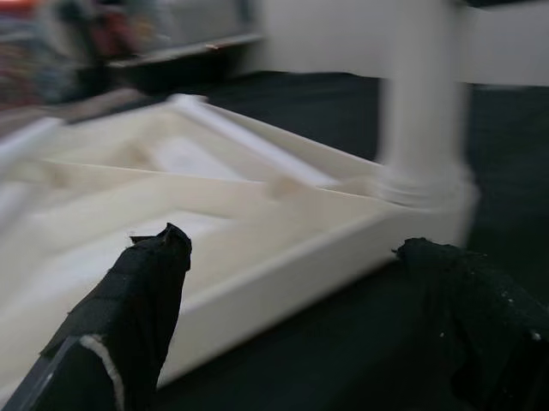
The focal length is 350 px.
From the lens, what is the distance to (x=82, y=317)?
2.39 inches

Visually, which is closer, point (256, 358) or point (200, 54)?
point (256, 358)

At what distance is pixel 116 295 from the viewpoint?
0.065 meters

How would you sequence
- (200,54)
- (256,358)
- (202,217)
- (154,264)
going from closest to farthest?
(154,264)
(256,358)
(202,217)
(200,54)

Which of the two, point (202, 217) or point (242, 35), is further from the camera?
point (242, 35)

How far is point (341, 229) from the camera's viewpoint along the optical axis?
17.8 cm

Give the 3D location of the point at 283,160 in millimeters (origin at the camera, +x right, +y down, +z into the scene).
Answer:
(4, -38, 276)

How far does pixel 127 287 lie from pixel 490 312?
7.1 cm

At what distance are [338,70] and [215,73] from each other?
11.99 inches

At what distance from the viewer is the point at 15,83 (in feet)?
3.019

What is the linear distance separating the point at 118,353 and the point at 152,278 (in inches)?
0.69

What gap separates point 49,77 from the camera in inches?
36.79

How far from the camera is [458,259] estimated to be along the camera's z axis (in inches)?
3.11

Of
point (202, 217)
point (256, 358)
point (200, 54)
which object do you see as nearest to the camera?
point (256, 358)

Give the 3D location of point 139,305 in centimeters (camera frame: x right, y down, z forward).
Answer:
(-2.7, 1.9, 6.8)

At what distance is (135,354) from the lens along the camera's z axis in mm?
67

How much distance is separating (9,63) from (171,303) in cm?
113.2

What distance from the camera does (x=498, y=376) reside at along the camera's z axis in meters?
0.066

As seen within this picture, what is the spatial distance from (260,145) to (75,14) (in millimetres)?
967

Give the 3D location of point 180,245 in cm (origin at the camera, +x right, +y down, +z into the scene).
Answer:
(-2.7, 1.0, 9.6)

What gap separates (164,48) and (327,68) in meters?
0.382

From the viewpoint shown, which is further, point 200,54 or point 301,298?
point 200,54

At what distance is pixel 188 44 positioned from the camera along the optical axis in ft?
2.656
